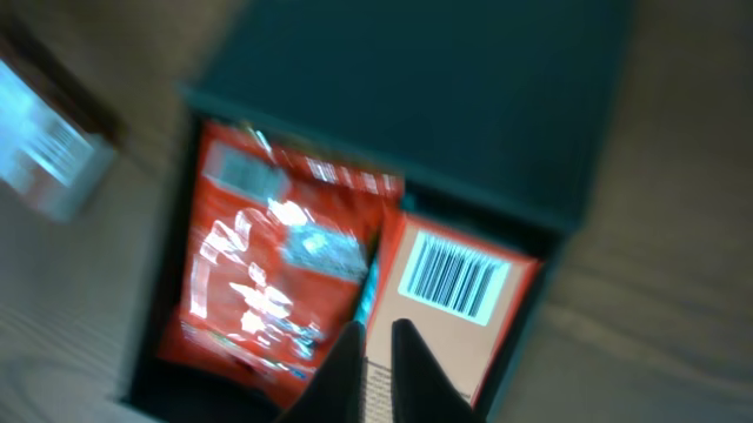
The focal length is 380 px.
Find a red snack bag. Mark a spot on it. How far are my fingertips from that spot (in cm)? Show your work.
Where the fingertips would meet: pixel (372, 349), depth: about 9.5 cm
Red snack bag: pixel (286, 225), depth: about 20.1 cm
Forward = object depth - fingertip depth = 20.1 - 9.5 = 10.6 cm
Right of the fingertips: about -4.5 cm
Down from the fingertips: about -2.7 cm
Straight-line distance = sqrt(forward^2 + right^2 + down^2) = sqrt(10.6^2 + (-4.5)^2 + (-2.7)^2) = 11.8 cm
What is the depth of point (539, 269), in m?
0.170
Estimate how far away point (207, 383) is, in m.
0.246
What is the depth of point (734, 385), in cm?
23.1
